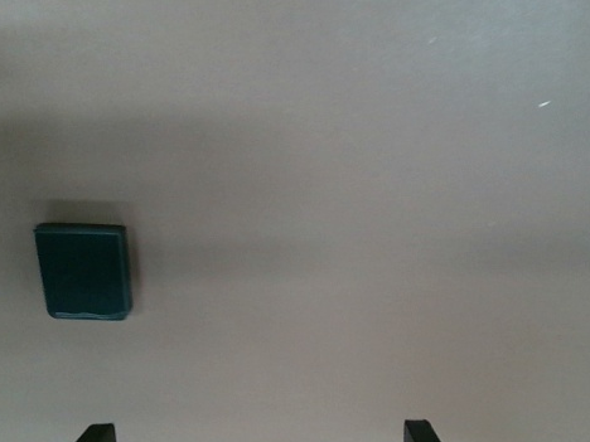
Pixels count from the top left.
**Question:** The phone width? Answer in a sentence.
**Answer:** The phone is roughly 2.9in across.

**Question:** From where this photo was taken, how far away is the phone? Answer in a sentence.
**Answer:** The distance from the camera to the phone is 15.7in.

